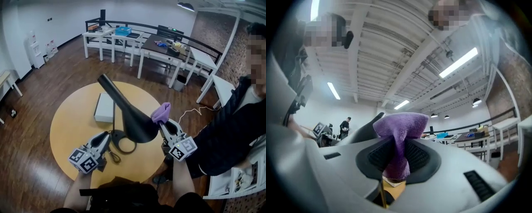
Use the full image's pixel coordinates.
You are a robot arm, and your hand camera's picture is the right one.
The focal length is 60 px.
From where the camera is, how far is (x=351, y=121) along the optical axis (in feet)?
9.217

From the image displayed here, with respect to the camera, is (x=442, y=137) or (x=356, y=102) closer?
(x=442, y=137)

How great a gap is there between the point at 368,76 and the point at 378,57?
0.865 m

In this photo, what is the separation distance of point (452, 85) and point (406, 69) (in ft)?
7.277

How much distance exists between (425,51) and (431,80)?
1397 mm

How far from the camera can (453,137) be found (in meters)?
1.337

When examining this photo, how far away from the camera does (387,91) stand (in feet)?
9.784

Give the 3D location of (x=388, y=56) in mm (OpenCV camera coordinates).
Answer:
(-309, -1391, 1470)

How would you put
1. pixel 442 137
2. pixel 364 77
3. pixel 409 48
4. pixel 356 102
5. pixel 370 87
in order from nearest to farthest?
pixel 409 48 → pixel 442 137 → pixel 364 77 → pixel 370 87 → pixel 356 102

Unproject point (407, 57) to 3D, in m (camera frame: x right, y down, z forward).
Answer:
(0.232, -1.382, 1.500)

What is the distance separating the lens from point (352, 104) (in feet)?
10.045

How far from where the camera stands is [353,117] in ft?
9.602

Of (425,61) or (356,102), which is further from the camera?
(356,102)

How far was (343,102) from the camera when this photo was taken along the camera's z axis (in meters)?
2.813

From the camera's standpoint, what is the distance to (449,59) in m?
1.345

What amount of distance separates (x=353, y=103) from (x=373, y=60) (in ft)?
8.956

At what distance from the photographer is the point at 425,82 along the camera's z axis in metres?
2.407
